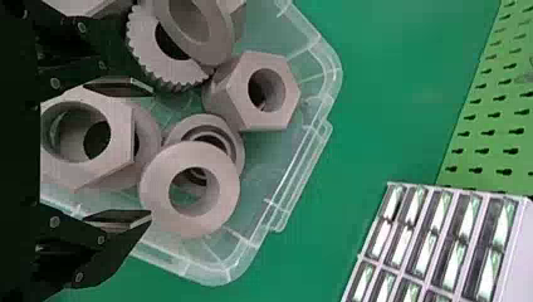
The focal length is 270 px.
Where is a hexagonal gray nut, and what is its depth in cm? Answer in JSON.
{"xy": [245, 93], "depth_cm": 29.7}
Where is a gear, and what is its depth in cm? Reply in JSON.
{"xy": [175, 72], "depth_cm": 30.7}
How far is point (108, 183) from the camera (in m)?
0.28
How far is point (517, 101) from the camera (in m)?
0.60
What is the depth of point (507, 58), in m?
0.68
